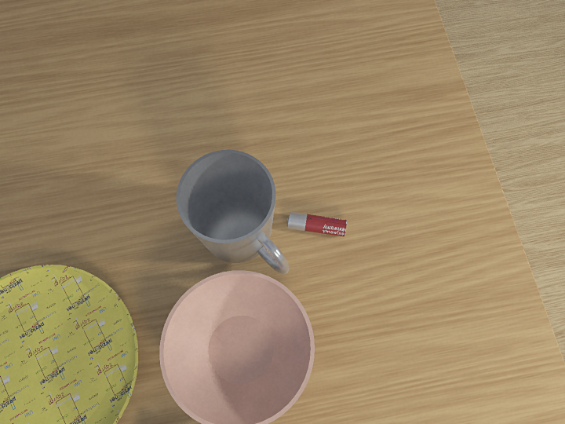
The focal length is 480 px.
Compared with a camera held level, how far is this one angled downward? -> 72 deg.
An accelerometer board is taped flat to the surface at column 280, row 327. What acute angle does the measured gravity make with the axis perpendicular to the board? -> 42 deg.
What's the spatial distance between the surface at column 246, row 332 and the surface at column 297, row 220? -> 14.4 centimeters.
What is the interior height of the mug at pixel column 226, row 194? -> 12.1 centimeters.
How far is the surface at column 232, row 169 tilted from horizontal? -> 87 deg.
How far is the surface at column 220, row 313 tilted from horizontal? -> 40 deg.
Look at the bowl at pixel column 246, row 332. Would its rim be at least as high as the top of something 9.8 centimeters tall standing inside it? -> No.
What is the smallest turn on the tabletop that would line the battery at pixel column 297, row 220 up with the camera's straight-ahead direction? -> 82 deg.
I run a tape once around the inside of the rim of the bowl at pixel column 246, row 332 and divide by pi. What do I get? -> 15.2 centimeters.
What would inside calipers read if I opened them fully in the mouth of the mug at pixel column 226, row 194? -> 9.2 centimeters.
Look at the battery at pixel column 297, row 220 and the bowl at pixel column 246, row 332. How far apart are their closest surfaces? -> 8.2 centimeters.
